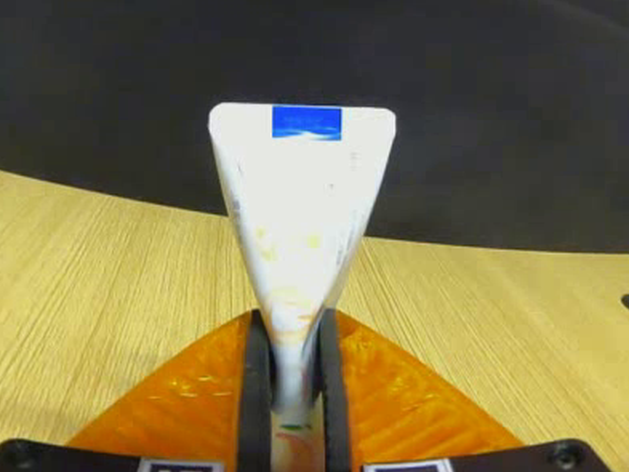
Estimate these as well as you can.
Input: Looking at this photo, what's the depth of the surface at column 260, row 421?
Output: ~10 centimetres
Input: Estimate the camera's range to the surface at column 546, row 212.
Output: ~55 centimetres
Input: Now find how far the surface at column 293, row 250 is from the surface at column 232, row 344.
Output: ~3 centimetres
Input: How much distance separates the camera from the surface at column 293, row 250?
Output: ~14 centimetres
